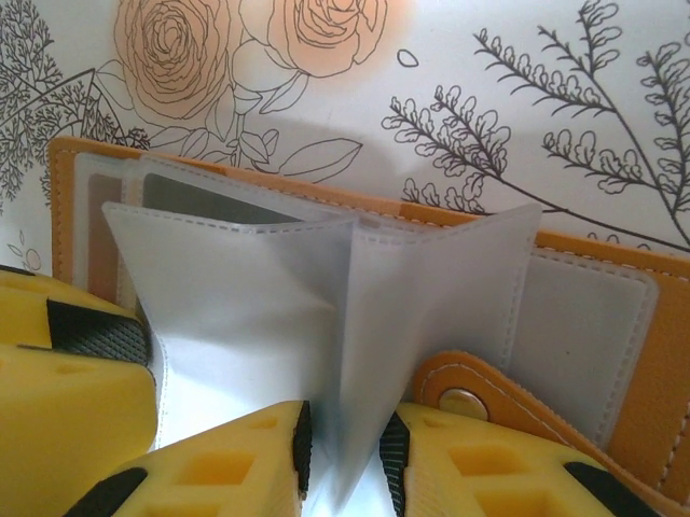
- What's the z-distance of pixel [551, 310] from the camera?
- 74 millimeters
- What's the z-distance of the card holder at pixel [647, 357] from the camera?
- 69 millimeters
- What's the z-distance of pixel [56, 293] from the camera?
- 101 millimeters
